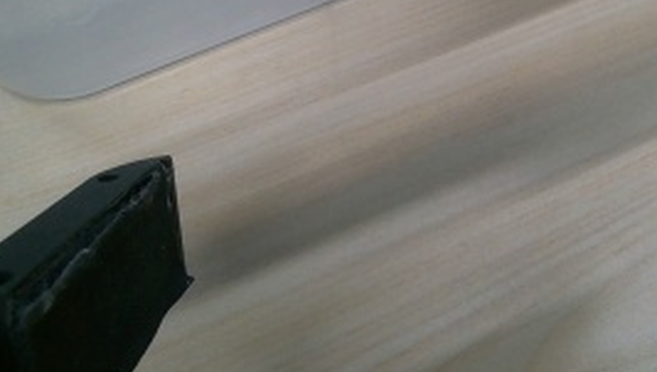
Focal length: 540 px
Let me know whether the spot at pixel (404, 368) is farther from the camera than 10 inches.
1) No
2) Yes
1
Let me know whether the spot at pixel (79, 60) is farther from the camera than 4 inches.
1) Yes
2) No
1
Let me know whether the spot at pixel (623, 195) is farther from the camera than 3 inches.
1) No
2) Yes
2
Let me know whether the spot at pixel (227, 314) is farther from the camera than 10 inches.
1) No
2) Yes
1
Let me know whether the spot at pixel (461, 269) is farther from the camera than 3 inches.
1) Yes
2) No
1
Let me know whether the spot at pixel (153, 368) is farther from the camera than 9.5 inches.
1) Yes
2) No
2
